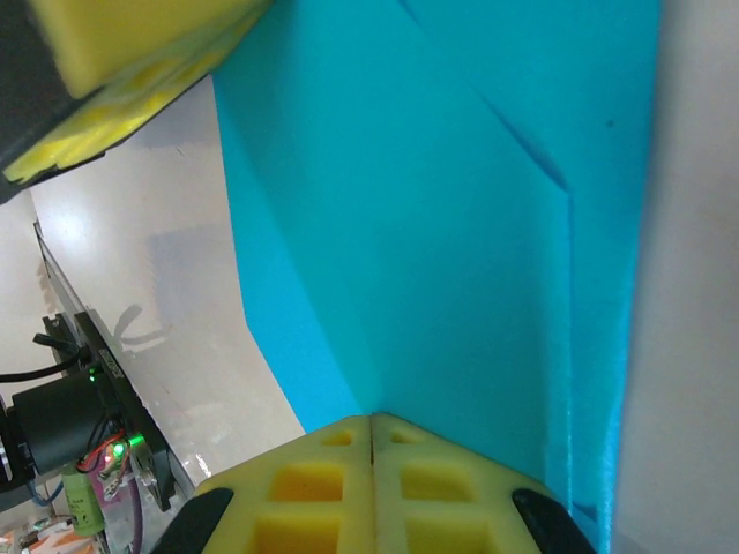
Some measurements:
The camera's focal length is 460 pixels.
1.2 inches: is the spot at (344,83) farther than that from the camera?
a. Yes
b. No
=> a
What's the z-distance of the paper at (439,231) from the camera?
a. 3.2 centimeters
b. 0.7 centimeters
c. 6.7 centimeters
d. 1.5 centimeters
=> c
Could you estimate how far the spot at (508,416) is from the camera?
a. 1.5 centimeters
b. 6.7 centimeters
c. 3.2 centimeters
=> b
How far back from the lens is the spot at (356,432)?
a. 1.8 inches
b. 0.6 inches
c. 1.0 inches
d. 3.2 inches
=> d
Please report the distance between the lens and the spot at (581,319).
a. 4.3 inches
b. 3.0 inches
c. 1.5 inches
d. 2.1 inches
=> d
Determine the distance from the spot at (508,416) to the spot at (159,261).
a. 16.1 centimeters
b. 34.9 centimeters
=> a
